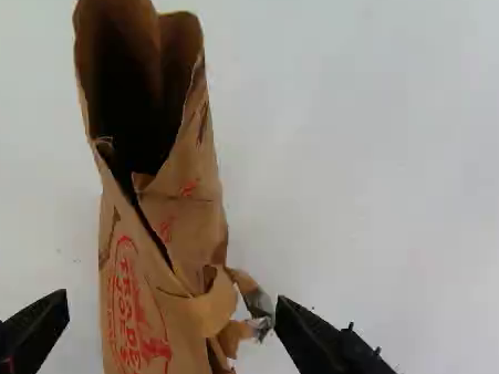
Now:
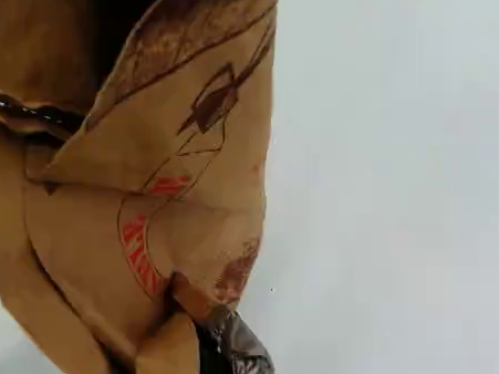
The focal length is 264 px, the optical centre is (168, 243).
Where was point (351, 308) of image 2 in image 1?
[416, 330]
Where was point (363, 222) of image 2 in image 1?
[440, 216]
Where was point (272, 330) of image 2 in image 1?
hidden
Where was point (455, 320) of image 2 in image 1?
out of view
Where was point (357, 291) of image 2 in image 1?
[427, 308]
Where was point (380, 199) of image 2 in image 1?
[463, 185]
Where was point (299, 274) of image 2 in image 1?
[350, 287]
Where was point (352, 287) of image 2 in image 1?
[420, 302]
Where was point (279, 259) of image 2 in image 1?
[324, 266]
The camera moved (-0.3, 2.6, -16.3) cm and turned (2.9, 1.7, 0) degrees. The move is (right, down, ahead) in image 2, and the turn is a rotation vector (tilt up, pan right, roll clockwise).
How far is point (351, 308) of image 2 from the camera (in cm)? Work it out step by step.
Same point in image 1: (416, 330)
Lens distortion: too large to triangulate
Depth by eye ≈ 65.9 cm
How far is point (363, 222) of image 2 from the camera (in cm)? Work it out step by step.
Same point in image 1: (440, 216)
Lens distortion: too large to triangulate
Depth by eye ≈ 64.6 cm
